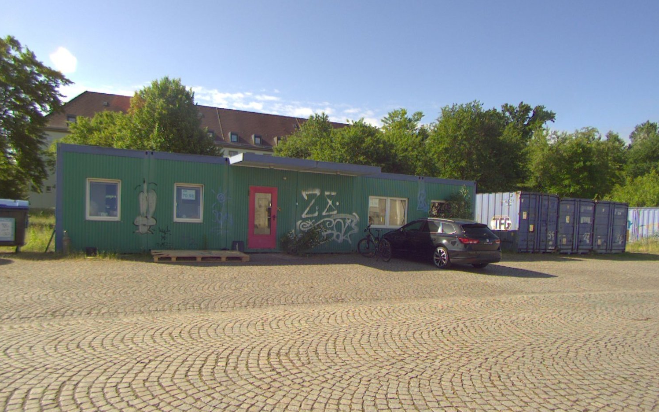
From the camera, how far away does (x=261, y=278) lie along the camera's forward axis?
8.92 m

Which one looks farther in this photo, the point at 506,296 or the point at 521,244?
the point at 521,244

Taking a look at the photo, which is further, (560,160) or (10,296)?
(560,160)

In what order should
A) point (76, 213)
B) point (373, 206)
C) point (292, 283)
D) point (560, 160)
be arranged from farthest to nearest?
point (560, 160), point (373, 206), point (76, 213), point (292, 283)

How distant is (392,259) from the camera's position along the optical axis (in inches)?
518

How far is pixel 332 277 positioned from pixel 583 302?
15.6ft

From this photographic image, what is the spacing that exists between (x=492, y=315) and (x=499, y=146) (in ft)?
143

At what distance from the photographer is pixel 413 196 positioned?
17.7 m

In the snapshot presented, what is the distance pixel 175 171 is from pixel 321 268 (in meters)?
5.77

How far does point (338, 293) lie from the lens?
7.94m

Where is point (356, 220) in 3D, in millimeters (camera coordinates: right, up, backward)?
(988, -534, -16390)

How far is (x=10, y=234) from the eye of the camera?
11.2 metres

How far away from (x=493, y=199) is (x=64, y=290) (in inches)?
740

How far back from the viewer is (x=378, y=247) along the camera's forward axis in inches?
559

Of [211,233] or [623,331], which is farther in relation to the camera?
[211,233]

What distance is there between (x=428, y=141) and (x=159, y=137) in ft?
93.8

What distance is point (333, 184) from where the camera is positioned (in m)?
15.9

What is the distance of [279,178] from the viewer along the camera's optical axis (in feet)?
48.7

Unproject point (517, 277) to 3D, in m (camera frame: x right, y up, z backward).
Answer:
(4.67, -1.74, -11.11)

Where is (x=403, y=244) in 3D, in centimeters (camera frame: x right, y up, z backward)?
(243, -122, -1451)

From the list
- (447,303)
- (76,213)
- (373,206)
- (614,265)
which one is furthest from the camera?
(373,206)

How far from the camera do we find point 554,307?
7409 mm

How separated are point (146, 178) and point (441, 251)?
900 centimetres
